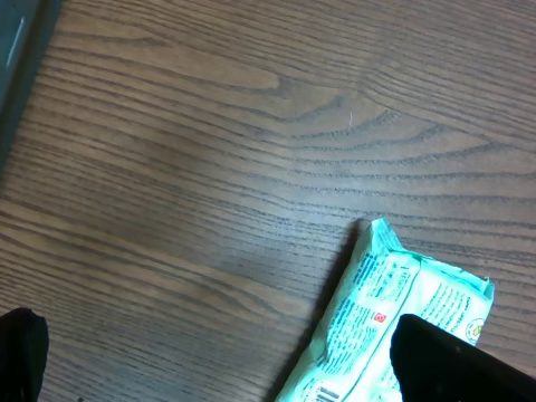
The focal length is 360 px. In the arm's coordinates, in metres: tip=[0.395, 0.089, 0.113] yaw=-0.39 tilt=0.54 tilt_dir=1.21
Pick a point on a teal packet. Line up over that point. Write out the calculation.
Teal packet: at (396, 284)
Where the gripper would land: (216, 275)
Offset right in the image ≈ 0.092 m
Offset up in the image ≈ 0.001 m
Image right, in the arm's axes = (cos(yaw), sin(yaw)) = (cos(-0.39), sin(-0.39)) = (0.925, -0.380)
Image up, in the arm's axes = (-sin(yaw), cos(yaw)) = (0.380, 0.925)
Move = offset right · image right + offset up · image up = 0.092 · (0.925, -0.380) + 0.001 · (0.380, 0.925) = (0.085, -0.034) m
Goal = tip + move = (0.395, 0.089) + (0.085, -0.034) = (0.480, 0.055) m
Length of the move = √(0.085² + (-0.034)²) = 0.092 m
Lined up before moving (within 0.02 m)? 0.092 ≥ 0.02, so no
